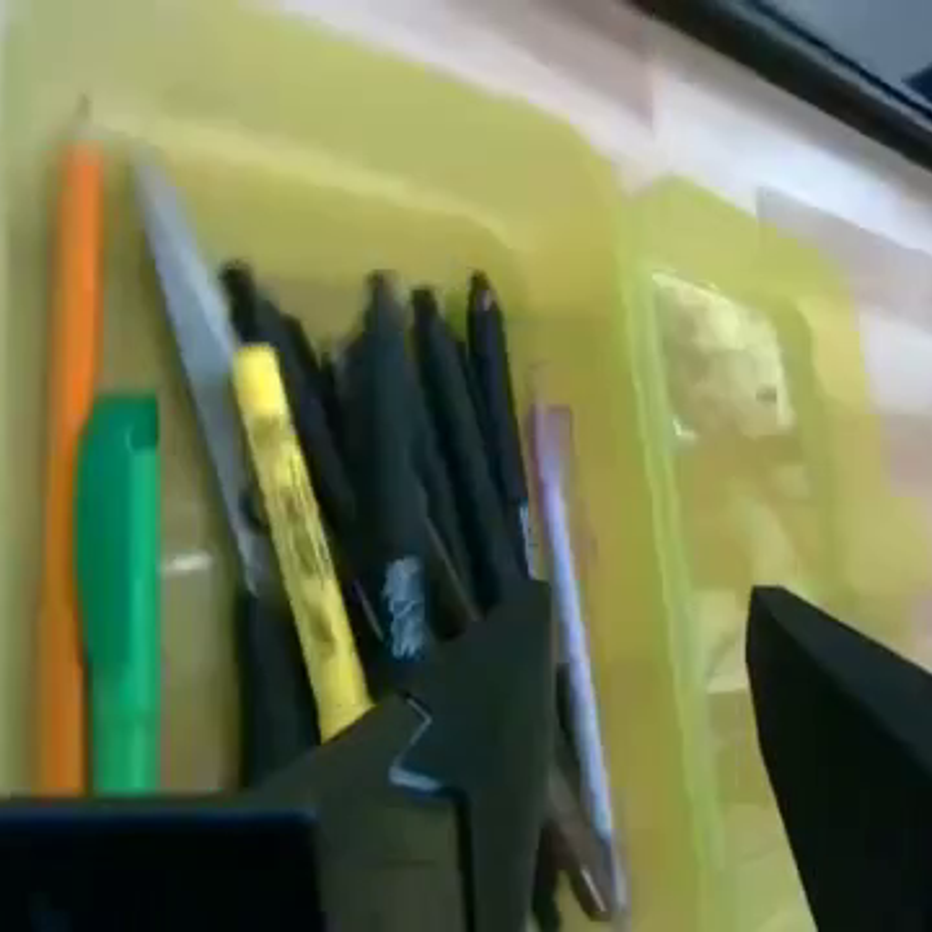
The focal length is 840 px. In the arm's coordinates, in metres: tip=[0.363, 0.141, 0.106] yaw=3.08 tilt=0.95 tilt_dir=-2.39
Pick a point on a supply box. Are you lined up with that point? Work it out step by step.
Supply box: pixel (299, 156)
Spot straight below the gripper: (368, 654)
Gap right in the picture ≈ -0.017 m
Gap up in the picture ≈ 0.113 m
Picture right, in the arm's axes = (cos(yaw), sin(yaw)) = (cos(3.08), sin(3.08)) = (-0.998, 0.062)
Picture up, in the arm's axes = (-sin(yaw), cos(yaw)) = (-0.062, -0.998)
Move = gap right * picture right + gap up * picture up = -0.017 * (-0.998, 0.062) + 0.113 * (-0.062, -0.998) = (0.010, -0.114) m
Goal = tip + move = (0.363, 0.141) + (0.010, -0.114) = (0.373, 0.027) m
Distance to move = sqrt(0.010^2 + (-0.114)^2) = 0.114 m
Lined up (within 0.02 m)? 0.114 >= 0.02, so no
